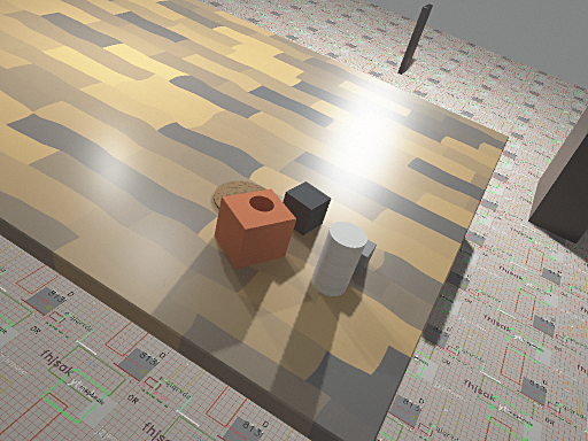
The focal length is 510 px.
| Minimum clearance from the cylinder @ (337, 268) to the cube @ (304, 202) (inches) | 2.6 |
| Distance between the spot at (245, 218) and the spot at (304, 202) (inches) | 4.5 |
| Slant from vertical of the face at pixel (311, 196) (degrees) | 90 |
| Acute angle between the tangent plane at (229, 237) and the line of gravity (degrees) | 0 |
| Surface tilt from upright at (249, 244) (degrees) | 0 |
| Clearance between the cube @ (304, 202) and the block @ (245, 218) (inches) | 1.3 |
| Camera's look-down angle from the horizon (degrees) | 37 |
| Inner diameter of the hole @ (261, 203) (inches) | 1.3 |
